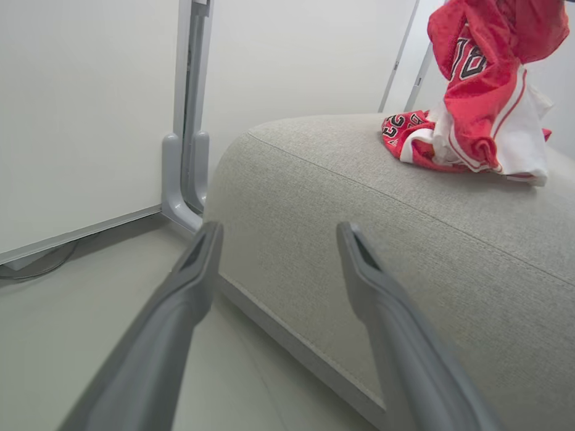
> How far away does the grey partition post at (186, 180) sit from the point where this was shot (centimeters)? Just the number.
71.0
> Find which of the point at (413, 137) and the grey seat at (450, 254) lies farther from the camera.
point at (413, 137)
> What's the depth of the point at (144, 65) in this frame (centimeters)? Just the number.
51.2
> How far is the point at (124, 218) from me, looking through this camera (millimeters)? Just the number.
625
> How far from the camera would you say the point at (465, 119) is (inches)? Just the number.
11.3
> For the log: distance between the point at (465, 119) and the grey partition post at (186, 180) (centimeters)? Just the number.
59.1
